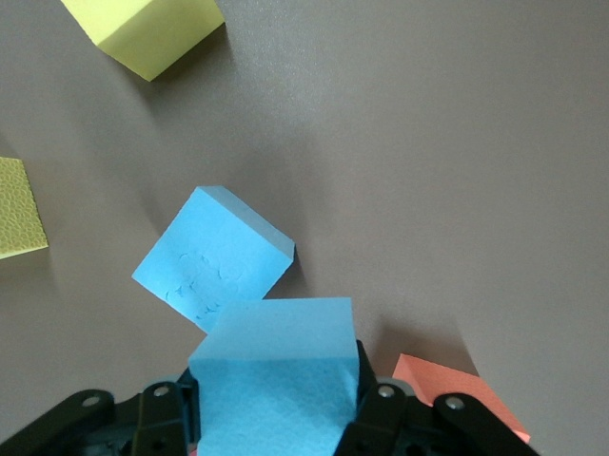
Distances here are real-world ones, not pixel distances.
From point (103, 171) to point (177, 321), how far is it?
112 mm

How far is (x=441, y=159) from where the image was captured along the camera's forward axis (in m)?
0.240

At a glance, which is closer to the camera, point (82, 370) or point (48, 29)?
point (48, 29)

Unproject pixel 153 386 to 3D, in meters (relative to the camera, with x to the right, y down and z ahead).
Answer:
(-0.049, 0.049, 0.117)

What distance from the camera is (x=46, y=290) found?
25.2 cm

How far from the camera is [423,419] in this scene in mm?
108

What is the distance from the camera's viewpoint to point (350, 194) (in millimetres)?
243

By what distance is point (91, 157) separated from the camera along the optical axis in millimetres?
241

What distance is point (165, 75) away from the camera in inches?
9.21

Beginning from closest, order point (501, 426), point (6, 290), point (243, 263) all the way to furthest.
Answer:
1. point (501, 426)
2. point (243, 263)
3. point (6, 290)

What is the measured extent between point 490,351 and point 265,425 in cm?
19.7

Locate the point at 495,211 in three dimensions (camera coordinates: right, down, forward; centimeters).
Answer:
(12.5, -1.4, 24.5)

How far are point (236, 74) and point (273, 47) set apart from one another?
29 mm

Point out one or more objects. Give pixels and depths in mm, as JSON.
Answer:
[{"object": "light blue block", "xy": [277, 365], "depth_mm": 118}]

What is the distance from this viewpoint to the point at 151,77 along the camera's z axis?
0.230 metres

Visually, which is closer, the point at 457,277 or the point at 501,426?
the point at 501,426

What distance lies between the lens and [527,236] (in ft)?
0.809

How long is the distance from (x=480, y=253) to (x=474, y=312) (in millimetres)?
41
